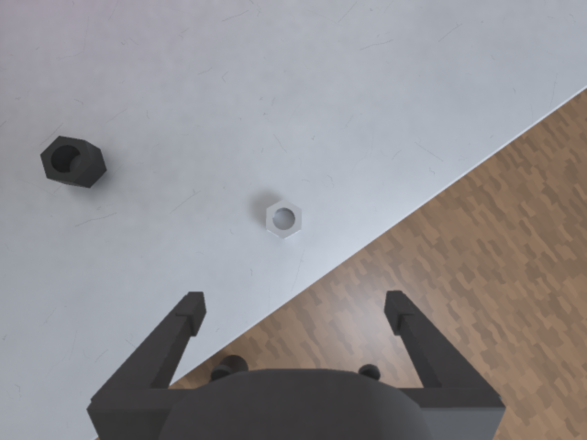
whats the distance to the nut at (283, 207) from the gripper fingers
91 mm
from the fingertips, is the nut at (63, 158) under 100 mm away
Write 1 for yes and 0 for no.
0
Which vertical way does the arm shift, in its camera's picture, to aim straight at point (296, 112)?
up
